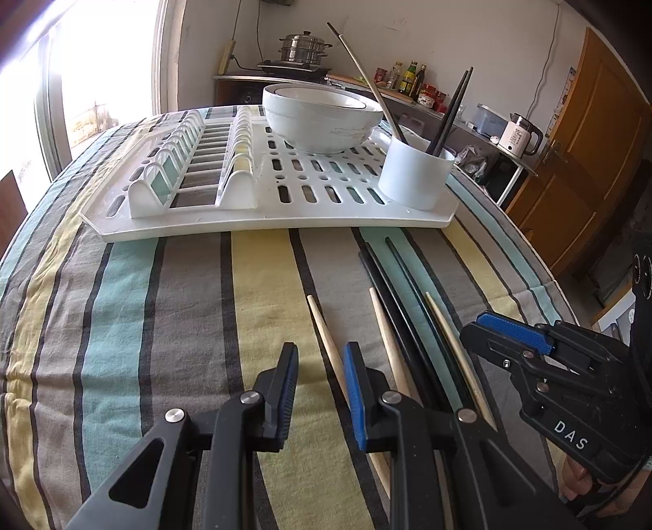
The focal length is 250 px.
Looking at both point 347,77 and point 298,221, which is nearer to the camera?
point 298,221

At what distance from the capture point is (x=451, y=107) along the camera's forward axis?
0.681 ft

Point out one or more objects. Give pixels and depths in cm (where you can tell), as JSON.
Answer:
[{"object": "kettle", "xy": [521, 135]}, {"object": "white drying rack", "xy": [253, 220], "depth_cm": 16.9}, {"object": "white utensil cup", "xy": [414, 173], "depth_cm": 20.7}]

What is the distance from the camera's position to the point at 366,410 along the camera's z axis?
0.243ft

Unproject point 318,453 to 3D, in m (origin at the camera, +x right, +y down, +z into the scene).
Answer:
(-0.002, 0.082, 0.102)

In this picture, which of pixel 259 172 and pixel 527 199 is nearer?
pixel 259 172

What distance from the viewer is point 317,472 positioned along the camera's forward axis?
0.10 metres

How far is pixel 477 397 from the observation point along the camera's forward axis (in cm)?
13.1

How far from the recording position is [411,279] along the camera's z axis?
0.602 ft

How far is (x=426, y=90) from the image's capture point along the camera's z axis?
42.06 inches

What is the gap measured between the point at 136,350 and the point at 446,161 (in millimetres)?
282

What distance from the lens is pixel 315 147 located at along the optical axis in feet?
0.88

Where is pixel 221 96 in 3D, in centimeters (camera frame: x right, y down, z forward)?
(-61.8, -115.5, 110.9)

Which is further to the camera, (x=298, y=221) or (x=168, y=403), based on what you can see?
(x=298, y=221)

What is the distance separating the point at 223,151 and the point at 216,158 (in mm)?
21

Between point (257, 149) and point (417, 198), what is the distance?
0.642 feet

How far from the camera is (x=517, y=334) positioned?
0.12 meters

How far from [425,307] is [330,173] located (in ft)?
0.58
